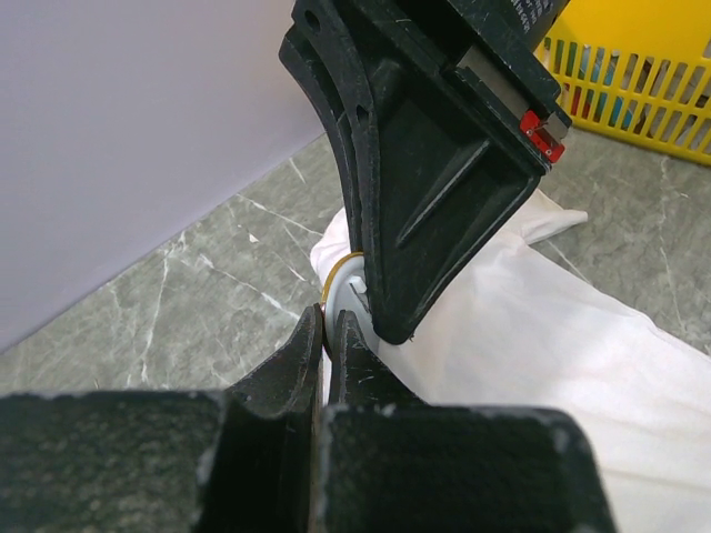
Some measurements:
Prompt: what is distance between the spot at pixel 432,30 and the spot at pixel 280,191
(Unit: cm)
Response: Roughly 45.1 centimeters.

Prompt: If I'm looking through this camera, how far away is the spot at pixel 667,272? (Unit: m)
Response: Roughly 0.398 meters.

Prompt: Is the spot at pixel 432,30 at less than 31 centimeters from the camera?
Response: Yes.

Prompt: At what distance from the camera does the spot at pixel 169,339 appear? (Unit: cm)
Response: Roughly 45.0 centimeters.

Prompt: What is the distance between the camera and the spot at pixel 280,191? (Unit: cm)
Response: Roughly 57.1 centimeters.

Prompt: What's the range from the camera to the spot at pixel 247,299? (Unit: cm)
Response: Roughly 46.5 centimeters.

